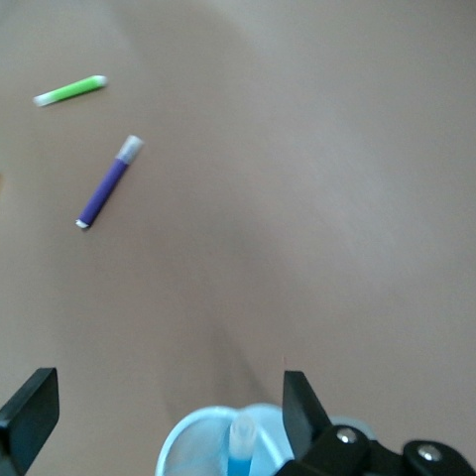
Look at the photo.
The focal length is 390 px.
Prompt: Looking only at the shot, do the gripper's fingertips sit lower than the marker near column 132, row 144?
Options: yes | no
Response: yes

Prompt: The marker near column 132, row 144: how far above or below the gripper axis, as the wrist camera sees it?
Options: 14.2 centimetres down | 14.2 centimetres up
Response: 14.2 centimetres up

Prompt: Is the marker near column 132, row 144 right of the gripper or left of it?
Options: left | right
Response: left

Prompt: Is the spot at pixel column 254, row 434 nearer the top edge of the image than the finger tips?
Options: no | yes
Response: no

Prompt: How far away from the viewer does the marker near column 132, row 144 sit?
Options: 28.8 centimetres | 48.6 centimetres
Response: 48.6 centimetres

